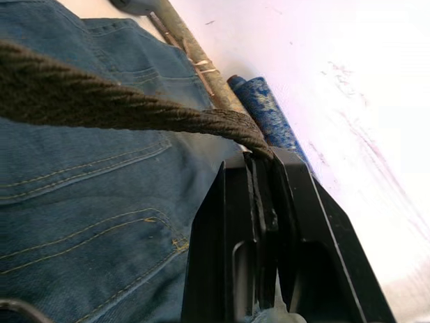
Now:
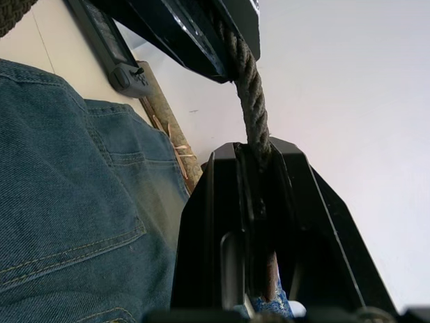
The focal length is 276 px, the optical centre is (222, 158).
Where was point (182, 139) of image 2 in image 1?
[201, 53]
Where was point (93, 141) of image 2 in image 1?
[100, 62]
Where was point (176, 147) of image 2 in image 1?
[196, 63]
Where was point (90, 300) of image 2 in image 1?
[122, 203]
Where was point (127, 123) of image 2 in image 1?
[135, 40]
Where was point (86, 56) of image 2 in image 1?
out of view
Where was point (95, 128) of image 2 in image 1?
[100, 48]
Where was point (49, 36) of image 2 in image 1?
out of view
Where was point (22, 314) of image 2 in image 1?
[60, 213]
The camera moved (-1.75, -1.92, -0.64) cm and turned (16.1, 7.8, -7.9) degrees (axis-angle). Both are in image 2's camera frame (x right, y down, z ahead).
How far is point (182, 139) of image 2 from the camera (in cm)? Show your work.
Match in image 1: (201, 53)
Lens distortion: small
With the camera's turn undone = (201, 53) rotated by (-16.1, -7.8, 7.9) degrees = (174, 130)
Shift in y = 130 - 139 = -9 px, too small to triangulate
Estimated depth: about 55.8 cm
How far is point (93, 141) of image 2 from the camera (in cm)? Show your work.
Match in image 1: (100, 62)
Lens distortion: small
With the camera's turn undone = (100, 62) rotated by (-16.1, -7.8, 7.9) degrees = (71, 121)
Shift in x = 71 - 93 = -22 px
Pixels from centre = 71 - 222 = -151 px
Depth = (focal length * move right - pixels from centre * move ahead) / shift = (276 * (-1.75) - (-151) * (-0.64)) / (-22) = (-483 - 96.64) / (-22) = -579.64 / (-22) = 26.3 cm
